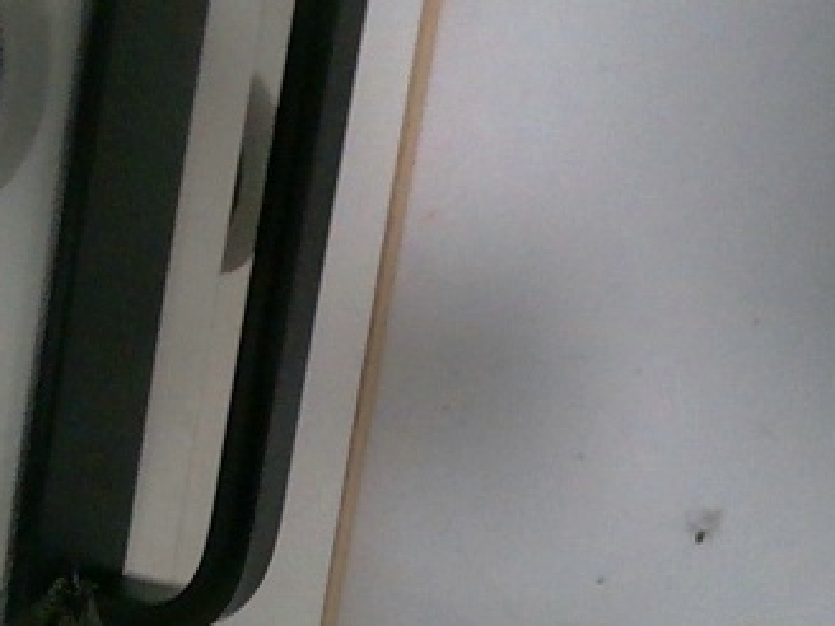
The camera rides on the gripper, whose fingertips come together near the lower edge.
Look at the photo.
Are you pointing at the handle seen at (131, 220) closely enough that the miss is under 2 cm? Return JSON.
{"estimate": false}

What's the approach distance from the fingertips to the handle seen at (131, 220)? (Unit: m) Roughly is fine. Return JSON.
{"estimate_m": 0.07}

